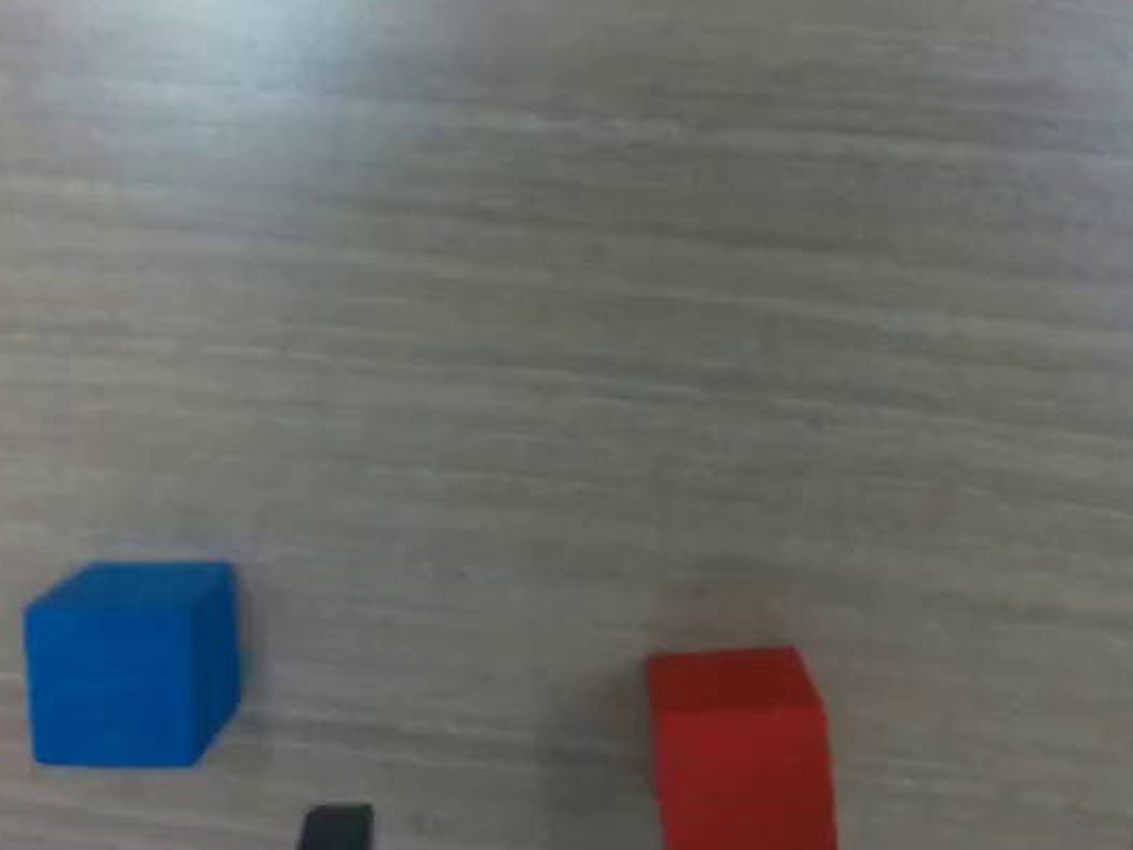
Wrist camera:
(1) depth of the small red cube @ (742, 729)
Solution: The depth is 191mm.
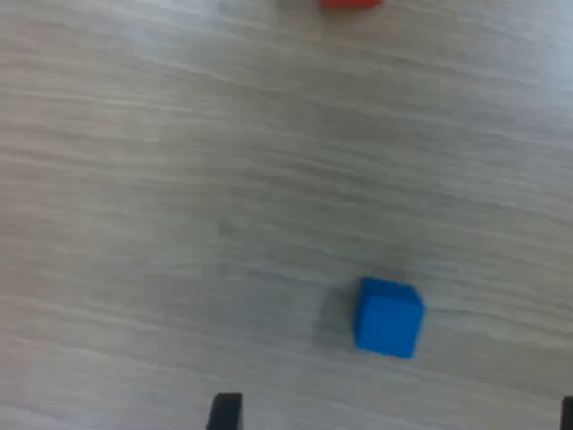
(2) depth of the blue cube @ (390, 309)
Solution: The depth is 236mm.
